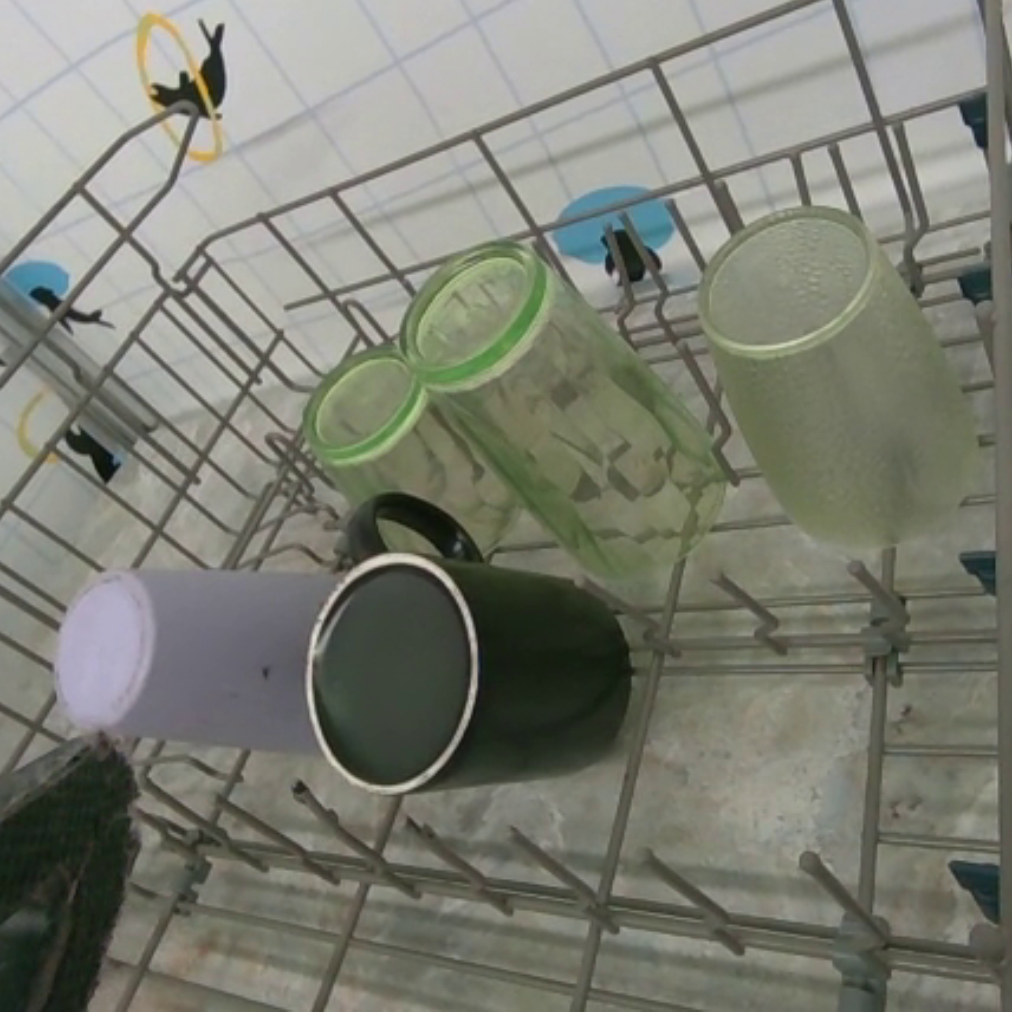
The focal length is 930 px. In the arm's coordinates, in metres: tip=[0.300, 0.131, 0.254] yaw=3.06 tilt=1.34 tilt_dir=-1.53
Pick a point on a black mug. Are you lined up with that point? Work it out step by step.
Black mug: pixel (502, 670)
Where the gripper would land if lowered vertically: below the picture
Offset right in the picture: about -0.099 m
Offset up in the picture: about 0.129 m
Picture right, in the arm's axes = (cos(yaw), sin(yaw)) = (cos(3.06), sin(3.06)) = (-0.997, 0.082)
Picture up, in the arm's axes = (-sin(yaw), cos(yaw)) = (-0.082, -0.997)
Move = offset right * picture right + offset up * picture up = -0.099 * (-0.997, 0.082) + 0.129 * (-0.082, -0.997) = (0.088, -0.137) m
Target = tip + move = (0.300, 0.131) + (0.088, -0.137) = (0.388, -0.006) m
Distance to move = sqrt(0.088^2 + (-0.137)^2) = 0.163 m
Lined up (within 0.02 m)? 0.163 >= 0.02, so no
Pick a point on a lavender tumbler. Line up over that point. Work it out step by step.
Lavender tumbler: pixel (183, 658)
Where the gripper would land if lowered vertically: below the picture
Offset right in the picture: about -0.220 m
Offset up in the picture: about 0.157 m
Picture right, in the arm's axes = (cos(yaw), sin(yaw)) = (cos(3.06), sin(3.06)) = (-0.997, 0.082)
Picture up, in the arm's axes = (-sin(yaw), cos(yaw)) = (-0.082, -0.997)
Move = offset right * picture right + offset up * picture up = -0.220 * (-0.997, 0.082) + 0.157 * (-0.082, -0.997) = (0.206, -0.175) m
Target = tip + move = (0.300, 0.131) + (0.206, -0.175) = (0.506, -0.044) m
Distance to move = sqrt(0.206^2 + (-0.175)^2) = 0.270 m
Lined up already (within 0.02 m)? 0.270 >= 0.02, so no
